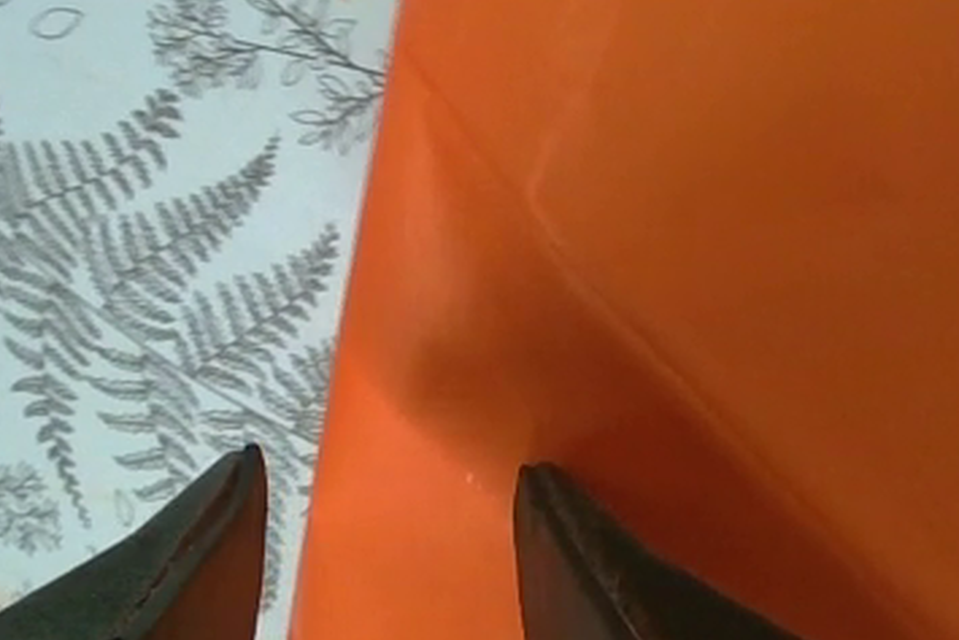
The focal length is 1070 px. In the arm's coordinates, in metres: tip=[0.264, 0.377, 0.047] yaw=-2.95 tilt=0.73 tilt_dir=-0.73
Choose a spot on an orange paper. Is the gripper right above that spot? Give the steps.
Orange paper: at (811, 206)
Going straight down, the gripper lands at: (463, 423)
Error right in the image ≈ 0.048 m
Error up in the image ≈ 0.039 m
Image right, in the arm's axes = (cos(yaw), sin(yaw)) = (cos(-2.95), sin(-2.95)) = (-0.982, -0.190)
Image up, in the arm's axes = (-sin(yaw), cos(yaw)) = (0.190, -0.982)
Move = error right · image right + error up · image up = 0.048 · (-0.982, -0.190) + 0.039 · (0.190, -0.982) = (-0.040, -0.047) m
New position = tip + move = (0.264, 0.377) + (-0.040, -0.047) = (0.224, 0.330) m
Distance to move = √((-0.040)² + (-0.047)²) = 0.062 m
Lined up (within 0.02 m)? 0.062 ≥ 0.02, so no
